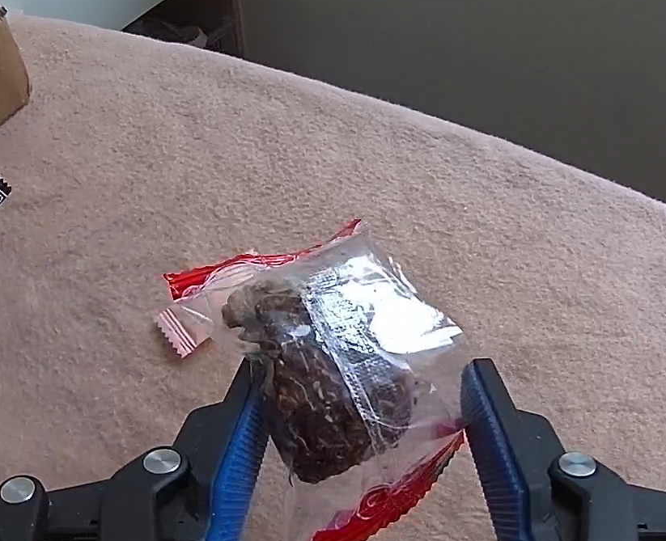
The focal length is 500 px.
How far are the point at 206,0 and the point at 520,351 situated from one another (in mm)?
805

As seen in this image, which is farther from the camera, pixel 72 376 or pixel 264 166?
pixel 264 166

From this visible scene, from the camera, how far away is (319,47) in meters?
0.760

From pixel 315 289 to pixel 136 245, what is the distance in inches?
4.97

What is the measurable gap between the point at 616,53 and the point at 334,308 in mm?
628

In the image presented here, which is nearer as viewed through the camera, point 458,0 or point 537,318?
point 537,318

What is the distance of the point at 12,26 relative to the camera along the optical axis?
0.326 m

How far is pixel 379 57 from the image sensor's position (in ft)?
2.362

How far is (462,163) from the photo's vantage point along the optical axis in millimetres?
226

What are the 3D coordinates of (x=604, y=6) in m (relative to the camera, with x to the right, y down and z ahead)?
(0.335, -0.325, 0.487)

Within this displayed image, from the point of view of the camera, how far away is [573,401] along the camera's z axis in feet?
0.537

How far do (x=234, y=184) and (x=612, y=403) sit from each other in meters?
0.184

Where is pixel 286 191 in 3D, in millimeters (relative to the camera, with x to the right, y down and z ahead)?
(-21, -35, 219)

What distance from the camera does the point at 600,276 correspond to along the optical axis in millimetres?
191

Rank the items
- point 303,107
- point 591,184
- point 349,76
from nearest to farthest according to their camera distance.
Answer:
point 591,184 < point 303,107 < point 349,76

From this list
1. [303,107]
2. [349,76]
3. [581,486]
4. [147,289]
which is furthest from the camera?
[349,76]

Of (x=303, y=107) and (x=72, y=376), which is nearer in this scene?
(x=72, y=376)

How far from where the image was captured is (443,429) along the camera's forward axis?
0.098 metres

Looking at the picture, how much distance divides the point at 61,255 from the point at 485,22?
60.5cm

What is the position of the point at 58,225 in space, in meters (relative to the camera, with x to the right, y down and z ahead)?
(-0.131, -0.020, 0.210)

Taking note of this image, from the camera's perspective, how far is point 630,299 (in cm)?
18.5

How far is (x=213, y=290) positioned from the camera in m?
0.116

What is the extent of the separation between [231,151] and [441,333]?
16.2 centimetres
